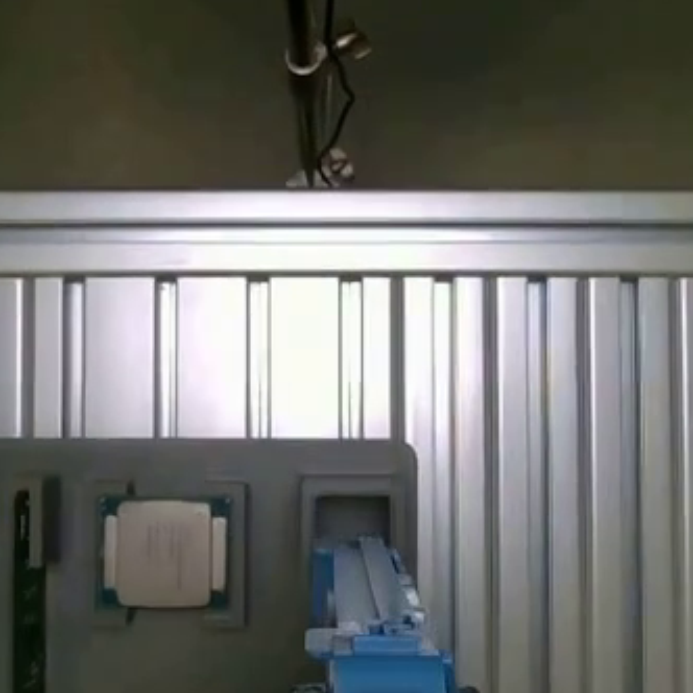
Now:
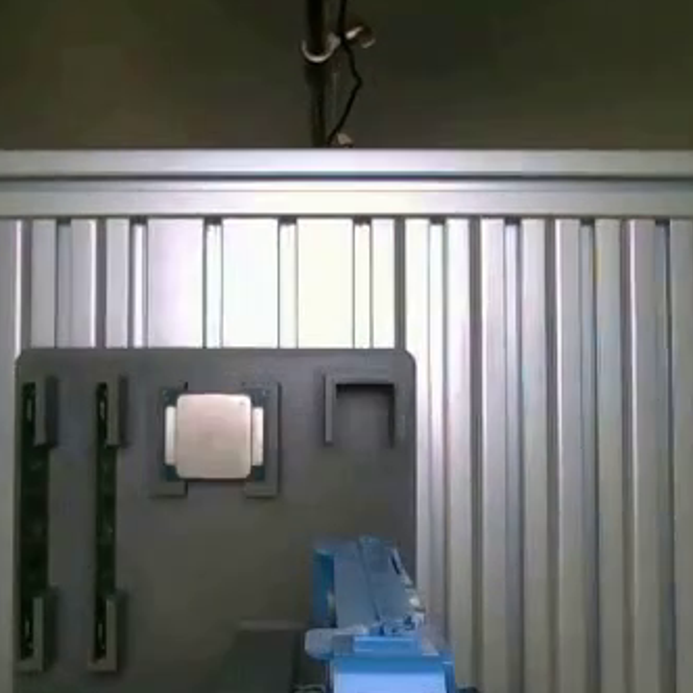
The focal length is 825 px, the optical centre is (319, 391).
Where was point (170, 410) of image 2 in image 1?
[110, 520]
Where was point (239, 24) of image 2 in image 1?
[227, 26]
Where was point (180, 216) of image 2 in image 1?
[126, 273]
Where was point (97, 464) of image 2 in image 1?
[14, 591]
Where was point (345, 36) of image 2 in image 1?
[334, 45]
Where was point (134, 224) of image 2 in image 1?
[69, 283]
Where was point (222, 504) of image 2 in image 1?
[174, 636]
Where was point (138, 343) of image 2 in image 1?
[75, 430]
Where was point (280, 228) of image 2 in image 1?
[249, 288]
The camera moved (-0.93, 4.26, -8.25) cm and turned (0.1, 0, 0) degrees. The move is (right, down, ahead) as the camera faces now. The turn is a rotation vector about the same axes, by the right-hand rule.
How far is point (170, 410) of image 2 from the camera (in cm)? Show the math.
Match in image 1: (110, 520)
Lens distortion: small
Corrected for the turn = (110, 520) rotated by (-0.1, 0, 0) degrees = (110, 521)
Disparity in y = 521 - 410 = 111 px
Pixels from centre = 521 - 391 = 130 px
Depth = (focal length * move down - pixels from centre * move ahead) / disparity = (825 * 4.26 - 130 * (-8.25)) / 111 = (3514.5 - (-1072.5)) / 111 = 4587 / 111 = 41.3 cm
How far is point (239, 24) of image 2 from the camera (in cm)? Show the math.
Match in image 1: (227, 26)
Lens distortion: small
Corrected for the turn = (227, 26) rotated by (-0.1, 0, 0) degrees = (227, 28)
Disparity in x = 227 - 239 = -12 px
Pixels from centre = 227 - 319 = -92 px
Depth = (focal length * move right - pixels from centre * move ahead) / disparity = (825 * (-0.93) - (-92) * (-8.25)) / (-12) = (-767.25 - 759) / (-12) = -1526.25 / (-12) = 127.2 cm
